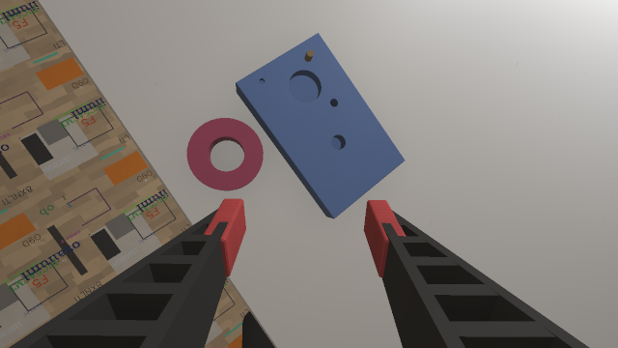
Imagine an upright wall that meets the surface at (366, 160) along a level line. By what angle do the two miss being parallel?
90 deg

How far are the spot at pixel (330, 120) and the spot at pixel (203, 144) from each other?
12.1 cm

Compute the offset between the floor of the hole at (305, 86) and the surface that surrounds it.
1.2 cm

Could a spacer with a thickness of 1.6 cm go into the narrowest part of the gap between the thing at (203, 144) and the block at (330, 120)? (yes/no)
no

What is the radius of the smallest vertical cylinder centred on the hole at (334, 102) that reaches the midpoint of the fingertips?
11.5 cm

